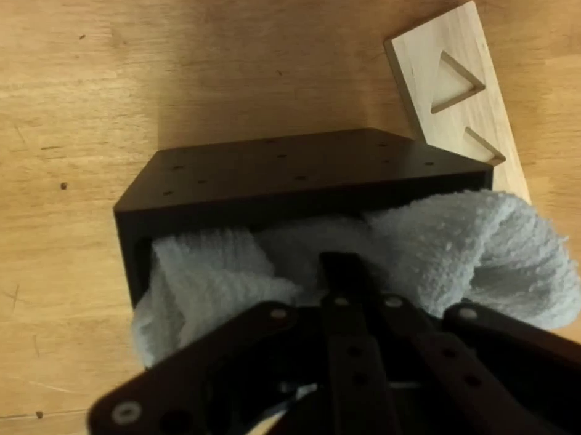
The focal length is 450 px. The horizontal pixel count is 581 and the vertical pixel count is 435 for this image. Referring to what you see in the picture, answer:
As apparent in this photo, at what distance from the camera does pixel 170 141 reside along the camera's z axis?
0.27m

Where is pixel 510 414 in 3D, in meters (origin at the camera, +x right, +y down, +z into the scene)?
(0.037, 0.033, 0.079)

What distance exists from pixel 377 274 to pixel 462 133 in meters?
0.17

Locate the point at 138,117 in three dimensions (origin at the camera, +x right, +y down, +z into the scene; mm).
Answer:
(-91, -60, 266)

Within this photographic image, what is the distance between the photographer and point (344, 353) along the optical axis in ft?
0.32

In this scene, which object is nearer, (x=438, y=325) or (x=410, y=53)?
(x=438, y=325)

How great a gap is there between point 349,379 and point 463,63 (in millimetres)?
242

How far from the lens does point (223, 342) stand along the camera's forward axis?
0.11 metres

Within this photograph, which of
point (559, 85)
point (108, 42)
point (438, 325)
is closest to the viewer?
point (438, 325)

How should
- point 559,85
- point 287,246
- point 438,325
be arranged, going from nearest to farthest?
point 438,325
point 287,246
point 559,85

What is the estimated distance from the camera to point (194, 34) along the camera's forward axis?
0.26m

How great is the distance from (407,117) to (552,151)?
0.348 feet

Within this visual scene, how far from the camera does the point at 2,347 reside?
29.2 centimetres

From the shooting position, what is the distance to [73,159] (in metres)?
0.27

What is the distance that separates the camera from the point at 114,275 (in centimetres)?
29.0

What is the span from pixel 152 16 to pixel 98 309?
0.19m

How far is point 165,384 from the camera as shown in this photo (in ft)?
0.30

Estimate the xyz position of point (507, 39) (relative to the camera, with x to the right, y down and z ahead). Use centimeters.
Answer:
(13.3, -11.0, 29.0)

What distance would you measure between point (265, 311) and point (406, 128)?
8.27 inches

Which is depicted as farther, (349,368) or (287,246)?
(287,246)

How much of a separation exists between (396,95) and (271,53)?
82 mm

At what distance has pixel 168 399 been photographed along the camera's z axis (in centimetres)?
8.8
